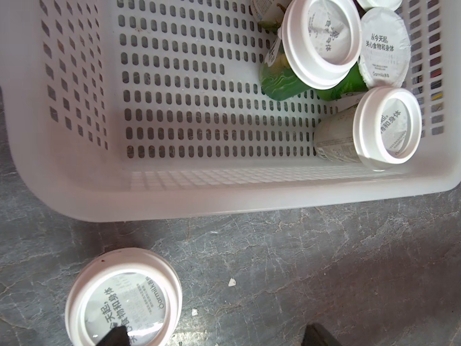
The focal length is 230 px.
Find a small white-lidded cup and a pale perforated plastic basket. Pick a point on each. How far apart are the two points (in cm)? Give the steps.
Small white-lidded cup: pixel (126, 290), depth ≈ 15.7 cm
Pale perforated plastic basket: pixel (146, 128), depth ≈ 21.8 cm
Offset across the image ≈ 12.1 cm
Depth offset = 21.8 - 15.7 = 6.1 cm
Straight-line distance = √(offset across the image² + depth offset²) = √(12.1² + 6.1²) = 13.6 cm
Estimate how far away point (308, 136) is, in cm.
27.9
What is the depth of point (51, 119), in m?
0.117
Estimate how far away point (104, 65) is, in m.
0.198
